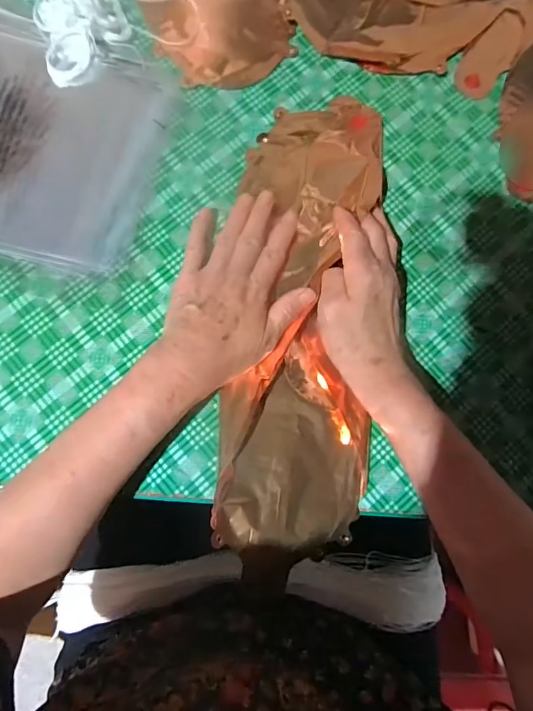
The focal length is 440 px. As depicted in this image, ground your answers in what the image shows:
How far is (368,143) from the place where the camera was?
41.2cm

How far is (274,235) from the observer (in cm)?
38.9

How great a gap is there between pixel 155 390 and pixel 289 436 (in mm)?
123

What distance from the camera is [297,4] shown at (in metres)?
0.429

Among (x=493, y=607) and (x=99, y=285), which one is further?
(x=99, y=285)

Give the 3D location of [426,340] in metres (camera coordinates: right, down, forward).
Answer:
(0.144, -0.013, 0.406)

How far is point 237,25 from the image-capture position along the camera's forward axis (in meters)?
0.432

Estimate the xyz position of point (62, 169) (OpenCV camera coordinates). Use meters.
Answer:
(-0.185, -0.167, 0.394)

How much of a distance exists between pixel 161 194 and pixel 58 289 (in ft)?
0.412

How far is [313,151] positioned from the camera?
41.7cm

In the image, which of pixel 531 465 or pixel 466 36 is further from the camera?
pixel 466 36

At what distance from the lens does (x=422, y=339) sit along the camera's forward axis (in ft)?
1.331

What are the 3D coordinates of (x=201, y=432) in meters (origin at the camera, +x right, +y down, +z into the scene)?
(-0.056, 0.066, 0.373)

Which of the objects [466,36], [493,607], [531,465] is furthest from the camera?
[466,36]

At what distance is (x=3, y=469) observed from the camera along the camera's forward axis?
35.0 cm

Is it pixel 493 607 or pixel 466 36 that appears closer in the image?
pixel 493 607

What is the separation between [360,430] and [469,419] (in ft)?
0.351

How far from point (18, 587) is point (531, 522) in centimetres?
35.1

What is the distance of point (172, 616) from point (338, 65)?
545mm

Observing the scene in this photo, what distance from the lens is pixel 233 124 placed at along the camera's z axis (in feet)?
1.374

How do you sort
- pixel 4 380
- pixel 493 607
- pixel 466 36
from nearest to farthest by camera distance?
pixel 493 607, pixel 4 380, pixel 466 36

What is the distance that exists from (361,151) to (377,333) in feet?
0.609

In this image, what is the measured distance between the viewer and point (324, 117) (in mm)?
421
